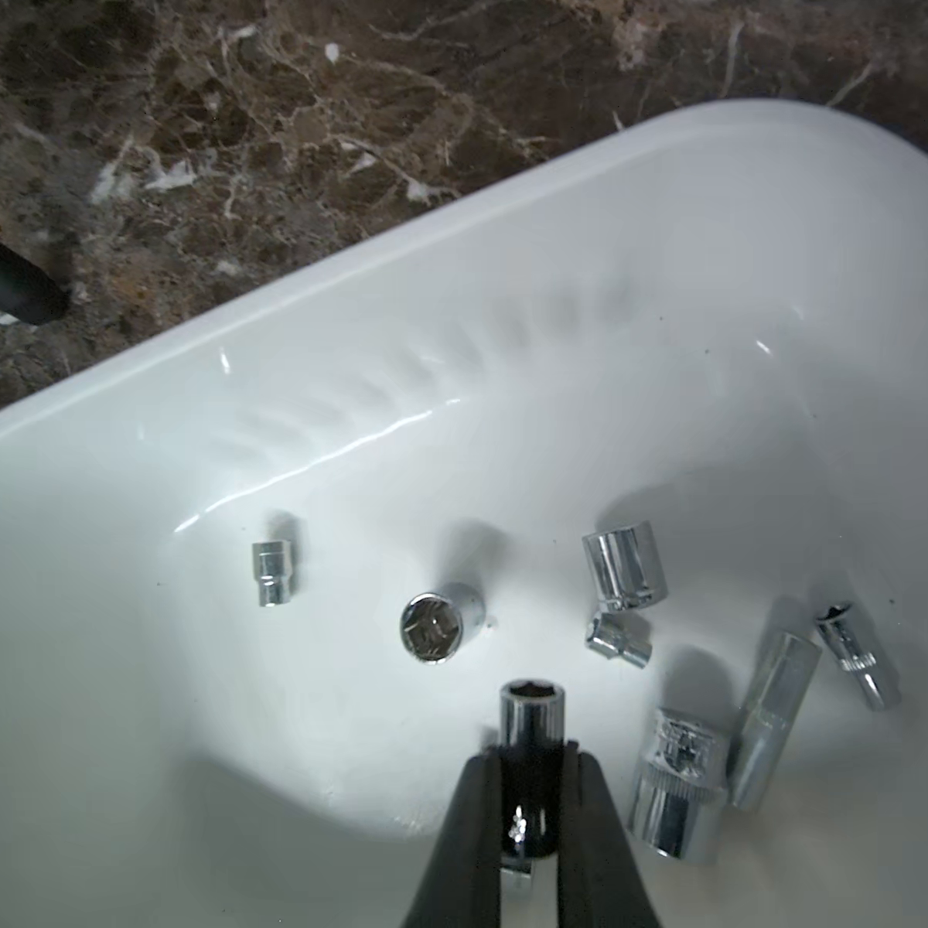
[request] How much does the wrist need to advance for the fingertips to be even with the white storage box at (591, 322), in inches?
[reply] Around 3.5 in forward.
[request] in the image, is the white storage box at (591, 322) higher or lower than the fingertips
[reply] In the image, the white storage box at (591, 322) appears higher than the fingertips.
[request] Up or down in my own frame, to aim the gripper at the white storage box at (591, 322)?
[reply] In the tool frame, the vertical direction toward the white storage box at (591, 322) is up.
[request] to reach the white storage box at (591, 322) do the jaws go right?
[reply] yes
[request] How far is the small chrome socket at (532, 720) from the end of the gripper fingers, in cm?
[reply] About 1.3 cm from the small chrome socket at (532, 720).
